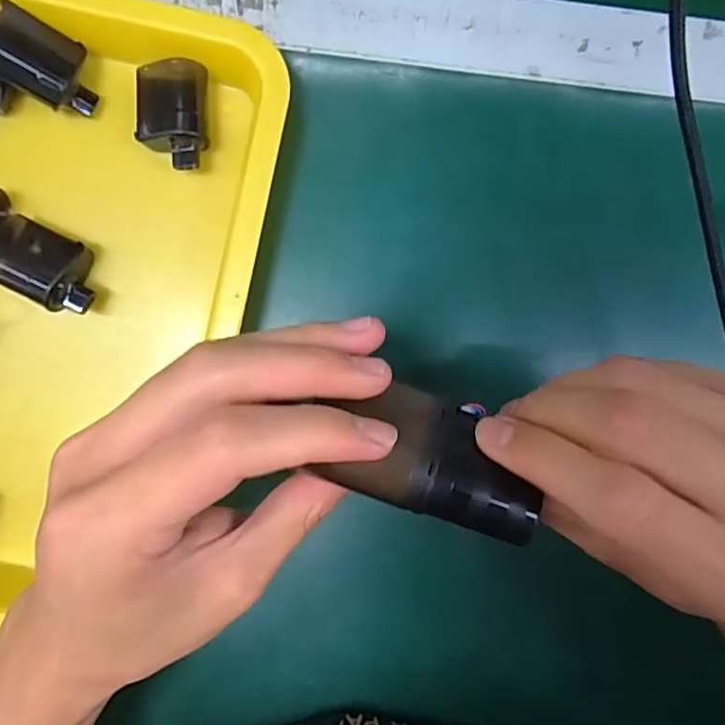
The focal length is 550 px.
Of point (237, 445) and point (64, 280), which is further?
point (64, 280)

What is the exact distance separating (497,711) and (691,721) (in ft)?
0.33

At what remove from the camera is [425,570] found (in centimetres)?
31.9

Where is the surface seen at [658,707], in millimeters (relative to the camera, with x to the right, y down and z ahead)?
(160, 185, 295)

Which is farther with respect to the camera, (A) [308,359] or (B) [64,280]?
(B) [64,280]

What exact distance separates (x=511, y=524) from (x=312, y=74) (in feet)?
0.88

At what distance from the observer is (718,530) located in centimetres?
13.9

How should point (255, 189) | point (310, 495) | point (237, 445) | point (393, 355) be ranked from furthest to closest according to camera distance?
point (393, 355) > point (255, 189) > point (310, 495) > point (237, 445)

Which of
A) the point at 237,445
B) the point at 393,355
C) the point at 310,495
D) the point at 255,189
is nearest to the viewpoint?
the point at 237,445

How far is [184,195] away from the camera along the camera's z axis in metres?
0.32

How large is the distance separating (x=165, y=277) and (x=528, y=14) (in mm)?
262

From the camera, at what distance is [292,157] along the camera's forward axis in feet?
1.04

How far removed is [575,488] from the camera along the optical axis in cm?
14.4

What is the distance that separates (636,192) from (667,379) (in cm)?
18.8

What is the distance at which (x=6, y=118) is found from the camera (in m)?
0.32

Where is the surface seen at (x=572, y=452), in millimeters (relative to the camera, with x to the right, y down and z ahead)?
(58, 25, 149)

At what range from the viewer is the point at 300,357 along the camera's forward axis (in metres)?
0.15

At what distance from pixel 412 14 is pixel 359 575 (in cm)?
32.7

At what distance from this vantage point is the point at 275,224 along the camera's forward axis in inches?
12.60

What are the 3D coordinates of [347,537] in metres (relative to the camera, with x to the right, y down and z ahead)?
(-0.007, 0.101, 0.327)

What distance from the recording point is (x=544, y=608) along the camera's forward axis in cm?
31.3

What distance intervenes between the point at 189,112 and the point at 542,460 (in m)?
0.26

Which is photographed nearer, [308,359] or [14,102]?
[308,359]
